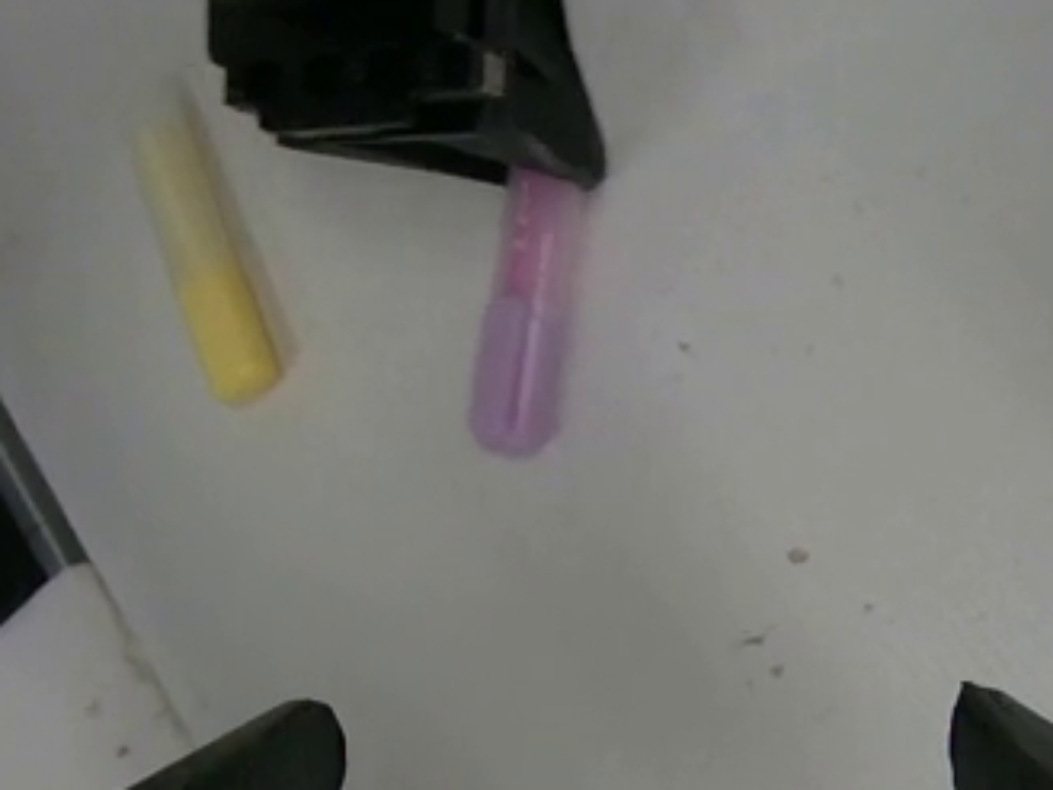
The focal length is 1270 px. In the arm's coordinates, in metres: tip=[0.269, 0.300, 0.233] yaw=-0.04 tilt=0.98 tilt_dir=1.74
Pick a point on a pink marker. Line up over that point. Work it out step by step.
Pink marker: at (526, 331)
Going straight down, the gripper lands at: (903, 685)
Error right in the image ≈ -0.106 m
Error up in the image ≈ 0.106 m
Image right, in the arm's axes = (cos(yaw), sin(yaw)) = (cos(-0.04), sin(-0.04)) = (0.999, -0.040)
Image up, in the arm's axes = (-sin(yaw), cos(yaw)) = (0.040, 0.999)
Move = error right × image right + error up × image up = -0.106 × (0.999, -0.040) + 0.106 × (0.040, 0.999) = (-0.102, 0.110) m
New position = tip + move = (0.269, 0.300) + (-0.102, 0.110) = (0.167, 0.410) m
Distance to move = √((-0.102)² + 0.110²) = 0.150 m
Lined up before the move (within 0.02 m)? 0.150 ≥ 0.02, so no
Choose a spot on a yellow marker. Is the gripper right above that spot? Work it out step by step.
Yellow marker: at (209, 260)
Going straight down, the gripper lands at: (903, 685)
Error right in the image ≈ -0.221 m
Error up in the image ≈ 0.140 m
Image right, in the arm's axes = (cos(yaw), sin(yaw)) = (cos(-0.04), sin(-0.04)) = (0.999, -0.040)
Image up, in the arm's axes = (-sin(yaw), cos(yaw)) = (0.040, 0.999)
Move = error right × image right + error up × image up = -0.221 × (0.999, -0.040) + 0.140 × (0.040, 0.999) = (-0.215, 0.149) m
New position = tip + move = (0.269, 0.300) + (-0.215, 0.149) = (0.054, 0.449) m
Distance to move = √((-0.215)² + 0.149²) = 0.262 m
Lined up (within 0.02 m)? 0.262 ≥ 0.02, so no
